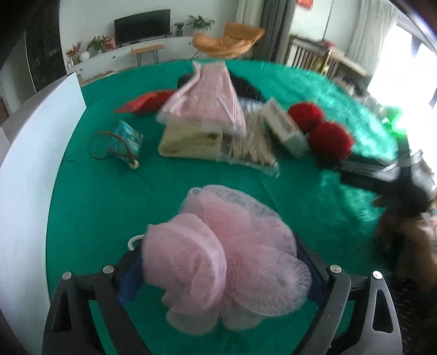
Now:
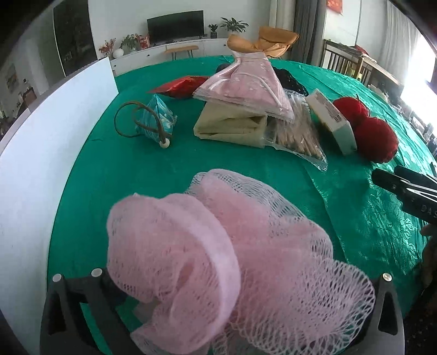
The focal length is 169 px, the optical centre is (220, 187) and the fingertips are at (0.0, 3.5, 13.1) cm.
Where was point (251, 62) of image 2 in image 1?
[210, 76]
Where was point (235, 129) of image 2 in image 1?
[195, 147]
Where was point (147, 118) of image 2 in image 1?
[117, 145]
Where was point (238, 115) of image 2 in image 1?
[197, 135]
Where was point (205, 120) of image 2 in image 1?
[168, 140]
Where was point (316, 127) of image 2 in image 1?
[270, 136]
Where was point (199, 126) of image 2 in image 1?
[163, 146]
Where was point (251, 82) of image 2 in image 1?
[208, 100]
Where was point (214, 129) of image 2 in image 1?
[176, 147]
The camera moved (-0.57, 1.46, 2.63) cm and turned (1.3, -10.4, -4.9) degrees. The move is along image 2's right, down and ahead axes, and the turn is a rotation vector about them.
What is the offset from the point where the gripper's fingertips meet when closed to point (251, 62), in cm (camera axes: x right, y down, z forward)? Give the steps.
Same point in image 1: (210, 76)
Lens distortion: too large to triangulate
Estimated depth ~ 18.0 cm
Right of the camera ~ 4.2 cm
Down from the camera ~ -16.9 cm
From the fingertips = (right, down, depth) - fingertips = (4.2, -16.9, 18.0) - (0.0, 3.5, 13.1) = (4.2, -20.4, 4.9) cm
Between the fingers? no
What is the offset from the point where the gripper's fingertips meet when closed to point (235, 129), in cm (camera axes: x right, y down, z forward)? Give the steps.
Same point in image 1: (195, 147)
Lens distortion: small
Without the rotation = (195, 147) rotated by (-1.3, 10.4, 4.9) degrees = (229, 151)
Shift in y = 151 - 129 = 22 px
Pixels from centre = 151 - 187 = -36 px
Depth = (focal length * move down - pixels from centre * move ahead) / shift = (169 * 1.46 - (-36) * 2.63) / 22 = (246.74 - (-94.68)) / 22 = 341.42 / 22 = 15.5 cm
Right of the camera ~ 1.4 cm
Down from the camera ~ -5.5 cm
From the fingertips = (right, down, depth) - fingertips = (1.4, -5.5, 15.5) - (0.0, 3.5, 13.1) = (1.4, -9.0, 2.4) cm
Between the fingers? no
